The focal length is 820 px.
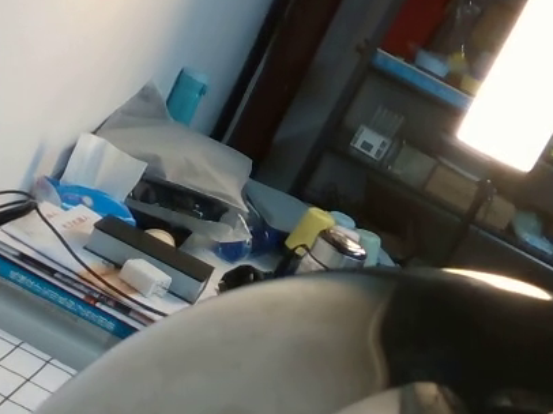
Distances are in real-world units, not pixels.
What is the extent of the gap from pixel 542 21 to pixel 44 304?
1282 mm

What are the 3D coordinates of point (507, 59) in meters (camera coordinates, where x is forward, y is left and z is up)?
(1.923, -0.528, 0.338)

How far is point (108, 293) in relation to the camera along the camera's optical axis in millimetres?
1131

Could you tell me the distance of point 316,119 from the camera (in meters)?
2.624

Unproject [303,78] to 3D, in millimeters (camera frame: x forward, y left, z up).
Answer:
(2584, -82, 401)

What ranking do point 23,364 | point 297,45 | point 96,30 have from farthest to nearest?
point 297,45, point 96,30, point 23,364

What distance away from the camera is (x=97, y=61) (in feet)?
4.035

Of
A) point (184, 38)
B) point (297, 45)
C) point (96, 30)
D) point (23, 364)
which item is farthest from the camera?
point (297, 45)

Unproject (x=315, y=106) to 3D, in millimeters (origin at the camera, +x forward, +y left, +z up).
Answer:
(2627, -123, 318)

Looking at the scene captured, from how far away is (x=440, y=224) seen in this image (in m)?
2.757

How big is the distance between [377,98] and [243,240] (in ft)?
4.200

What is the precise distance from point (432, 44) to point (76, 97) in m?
1.724

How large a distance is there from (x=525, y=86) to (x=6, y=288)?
1309mm

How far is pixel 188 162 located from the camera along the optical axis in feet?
5.120

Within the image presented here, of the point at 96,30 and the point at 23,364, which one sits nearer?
the point at 23,364

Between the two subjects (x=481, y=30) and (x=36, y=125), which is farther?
(x=481, y=30)

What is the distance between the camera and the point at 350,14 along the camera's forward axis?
8.446ft

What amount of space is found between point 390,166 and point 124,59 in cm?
157.7

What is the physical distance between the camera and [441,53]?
106.70 inches

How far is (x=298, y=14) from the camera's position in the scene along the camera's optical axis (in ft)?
8.146

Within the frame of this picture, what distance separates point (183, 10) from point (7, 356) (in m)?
0.717

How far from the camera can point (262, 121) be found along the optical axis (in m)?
2.569

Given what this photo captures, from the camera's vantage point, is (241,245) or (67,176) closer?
(67,176)
